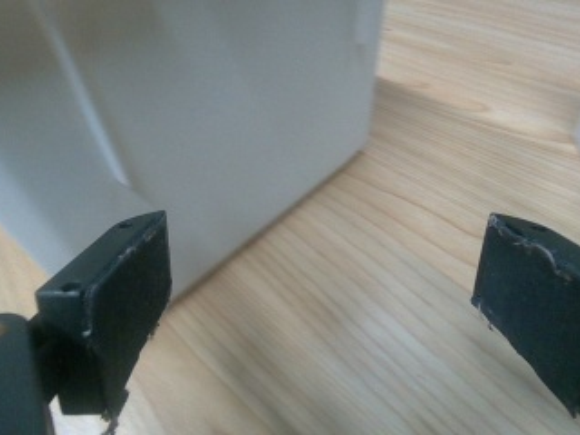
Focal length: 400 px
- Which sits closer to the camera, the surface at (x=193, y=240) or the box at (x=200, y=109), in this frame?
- the box at (x=200, y=109)
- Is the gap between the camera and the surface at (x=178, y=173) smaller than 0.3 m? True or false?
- true
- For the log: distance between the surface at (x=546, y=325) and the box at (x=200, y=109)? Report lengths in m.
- about 0.101 m
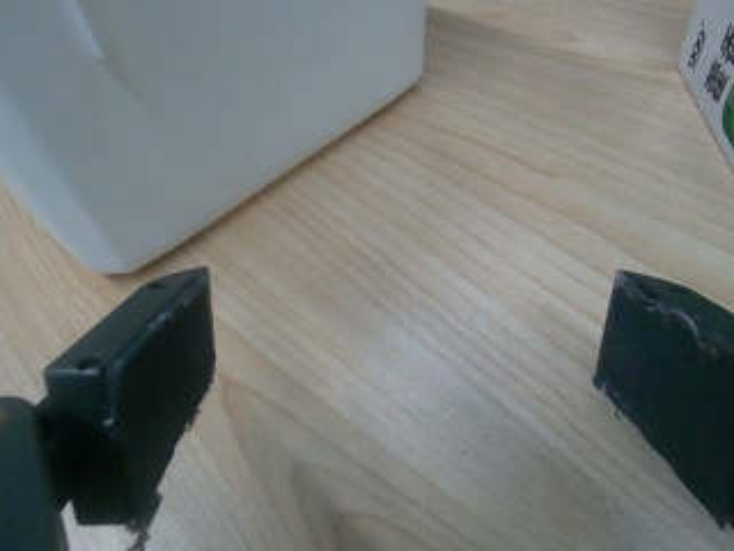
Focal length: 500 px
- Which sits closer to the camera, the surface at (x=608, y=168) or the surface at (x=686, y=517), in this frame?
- the surface at (x=686, y=517)
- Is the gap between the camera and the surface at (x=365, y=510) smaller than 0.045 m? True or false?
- false
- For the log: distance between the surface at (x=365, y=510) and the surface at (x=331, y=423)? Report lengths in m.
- about 0.022 m
